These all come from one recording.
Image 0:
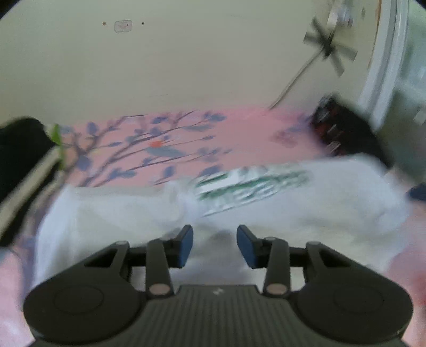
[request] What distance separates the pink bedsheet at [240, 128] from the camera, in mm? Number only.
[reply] 397
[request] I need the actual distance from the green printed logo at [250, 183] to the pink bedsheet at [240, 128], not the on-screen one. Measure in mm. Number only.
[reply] 238
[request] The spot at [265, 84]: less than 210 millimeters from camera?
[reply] No
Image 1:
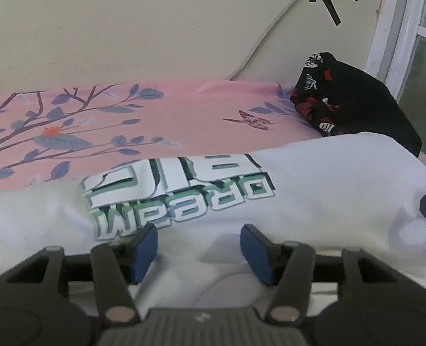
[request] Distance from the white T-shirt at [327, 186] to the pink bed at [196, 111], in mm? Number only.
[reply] 239
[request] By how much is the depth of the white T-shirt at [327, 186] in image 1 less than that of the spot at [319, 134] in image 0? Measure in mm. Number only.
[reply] 227
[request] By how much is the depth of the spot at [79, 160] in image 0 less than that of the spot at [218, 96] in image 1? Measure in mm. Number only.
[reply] 201
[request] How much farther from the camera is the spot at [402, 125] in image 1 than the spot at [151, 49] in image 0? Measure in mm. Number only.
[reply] 58
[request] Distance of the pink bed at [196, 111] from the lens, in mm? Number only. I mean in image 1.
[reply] 381
